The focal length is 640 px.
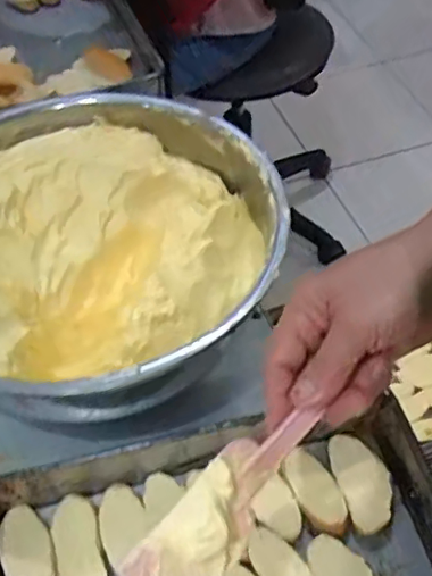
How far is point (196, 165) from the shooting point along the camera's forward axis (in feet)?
2.281

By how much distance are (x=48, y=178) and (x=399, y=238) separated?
1.290 ft

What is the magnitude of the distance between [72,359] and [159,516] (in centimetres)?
18.3

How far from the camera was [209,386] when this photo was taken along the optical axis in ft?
1.996

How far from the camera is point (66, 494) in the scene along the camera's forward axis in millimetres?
545

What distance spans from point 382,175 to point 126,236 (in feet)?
4.732

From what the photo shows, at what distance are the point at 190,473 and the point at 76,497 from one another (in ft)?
0.337

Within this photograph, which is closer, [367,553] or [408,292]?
[408,292]

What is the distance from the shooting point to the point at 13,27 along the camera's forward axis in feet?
3.505

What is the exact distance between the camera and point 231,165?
0.697 meters

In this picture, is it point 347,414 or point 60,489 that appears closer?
point 347,414

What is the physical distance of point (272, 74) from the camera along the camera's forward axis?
1211 millimetres

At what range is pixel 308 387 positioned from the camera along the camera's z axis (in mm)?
336

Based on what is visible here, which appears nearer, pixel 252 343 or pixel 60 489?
pixel 60 489

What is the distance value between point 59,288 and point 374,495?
34.6cm

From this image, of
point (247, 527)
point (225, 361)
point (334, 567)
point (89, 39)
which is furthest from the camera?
point (89, 39)

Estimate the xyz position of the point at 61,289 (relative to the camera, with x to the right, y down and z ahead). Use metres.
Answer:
(-0.146, 0.002, 0.612)

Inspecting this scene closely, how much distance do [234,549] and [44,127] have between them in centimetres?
52.4

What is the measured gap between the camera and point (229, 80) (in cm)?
118.0

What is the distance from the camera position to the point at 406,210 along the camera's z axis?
2002 millimetres

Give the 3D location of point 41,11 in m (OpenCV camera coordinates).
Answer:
(-0.269, -0.419, 1.052)

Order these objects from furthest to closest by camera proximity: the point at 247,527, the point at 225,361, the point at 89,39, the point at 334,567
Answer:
the point at 89,39 → the point at 225,361 → the point at 334,567 → the point at 247,527

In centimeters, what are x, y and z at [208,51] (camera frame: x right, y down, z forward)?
(-1.2, -38.7, 112.8)
